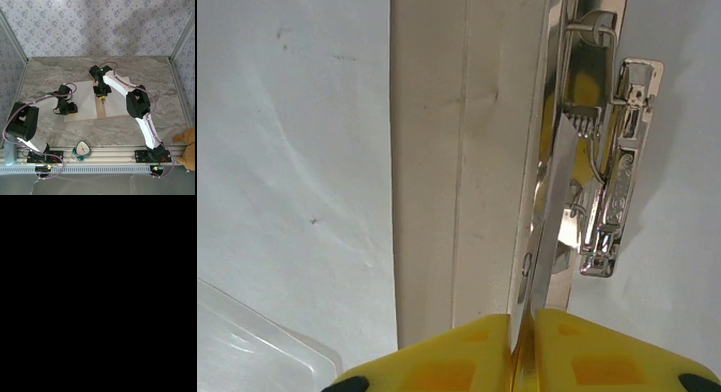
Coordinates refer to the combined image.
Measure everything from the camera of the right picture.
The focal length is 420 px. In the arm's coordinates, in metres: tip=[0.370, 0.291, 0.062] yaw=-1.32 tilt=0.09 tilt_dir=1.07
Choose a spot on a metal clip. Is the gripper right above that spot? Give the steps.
Metal clip: at (604, 174)
Going straight down, the gripper lands at: (524, 331)
Error right in the picture ≈ 0.021 m
Error up in the picture ≈ 0.024 m
Picture right, in the arm's axes = (cos(yaw), sin(yaw)) = (cos(-1.32), sin(-1.32)) = (0.248, -0.969)
Picture up, in the arm's axes = (-sin(yaw), cos(yaw)) = (0.969, 0.248)
Move = error right * picture right + error up * picture up = 0.021 * (0.248, -0.969) + 0.024 * (0.969, 0.248) = (0.028, -0.014) m
Target = tip + move = (0.370, 0.291) + (0.028, -0.014) = (0.398, 0.277) m
Length of the move = sqrt(0.028^2 + (-0.014)^2) = 0.031 m
Lined up (within 0.02 m)? 0.031 >= 0.02, so no
